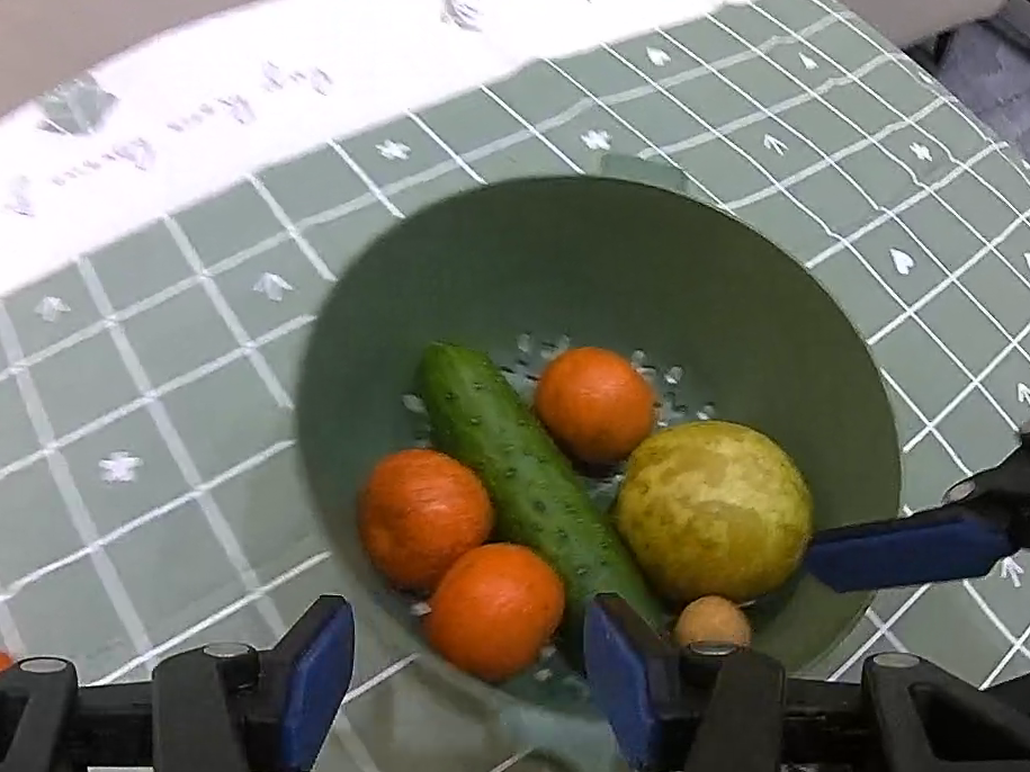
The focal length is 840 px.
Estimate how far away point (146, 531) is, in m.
0.306
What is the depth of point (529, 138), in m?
0.430
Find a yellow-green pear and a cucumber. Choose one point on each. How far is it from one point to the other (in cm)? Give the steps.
Yellow-green pear: at (713, 511), depth ≈ 25.9 cm
Cucumber: at (521, 474), depth ≈ 28.7 cm
Gap across the image ≈ 6.1 cm
Depth gap = 28.7 − 25.9 = 2.8 cm
Distance = √(gap across the image² + depth gap²) = √(6.1² + 2.8²) = 6.7 cm
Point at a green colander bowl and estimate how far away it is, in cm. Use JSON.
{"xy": [689, 270], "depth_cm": 31.8}
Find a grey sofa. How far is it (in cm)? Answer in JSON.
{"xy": [108, 10], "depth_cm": 48.4}
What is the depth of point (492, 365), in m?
0.319
